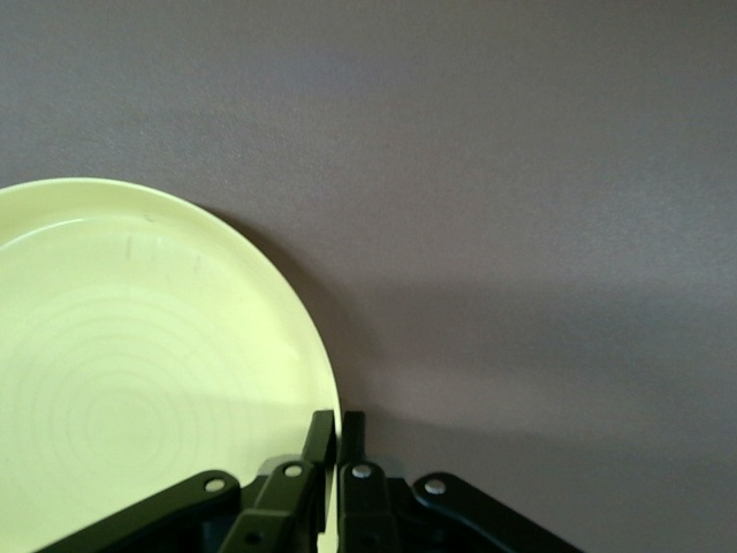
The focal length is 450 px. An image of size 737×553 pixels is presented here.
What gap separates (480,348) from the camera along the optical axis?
166mm

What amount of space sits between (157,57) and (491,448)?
190 millimetres

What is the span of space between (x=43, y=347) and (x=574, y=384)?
0.669 ft

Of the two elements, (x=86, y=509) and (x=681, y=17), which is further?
(x=86, y=509)

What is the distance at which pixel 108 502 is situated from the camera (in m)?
0.18

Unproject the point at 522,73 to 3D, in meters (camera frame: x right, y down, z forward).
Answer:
(0.053, -0.073, 0.157)

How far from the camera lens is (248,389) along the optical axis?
17.1cm

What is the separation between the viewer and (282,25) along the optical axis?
15.7 centimetres

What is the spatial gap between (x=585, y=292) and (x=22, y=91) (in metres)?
0.22

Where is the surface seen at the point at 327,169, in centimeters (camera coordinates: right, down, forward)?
(-1.6, -3.9, 16.1)

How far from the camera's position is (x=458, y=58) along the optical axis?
0.16m

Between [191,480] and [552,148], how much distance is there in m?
0.15

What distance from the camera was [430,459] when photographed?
0.17 m

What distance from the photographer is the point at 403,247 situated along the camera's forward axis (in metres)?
0.16

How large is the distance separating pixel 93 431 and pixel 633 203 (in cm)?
22.4

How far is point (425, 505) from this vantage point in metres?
0.10

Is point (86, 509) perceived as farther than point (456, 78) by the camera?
Yes

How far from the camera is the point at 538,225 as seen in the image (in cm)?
16.2

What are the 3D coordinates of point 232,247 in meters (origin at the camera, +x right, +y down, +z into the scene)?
(-0.051, -0.011, 0.163)

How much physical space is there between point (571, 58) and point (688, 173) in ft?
0.19
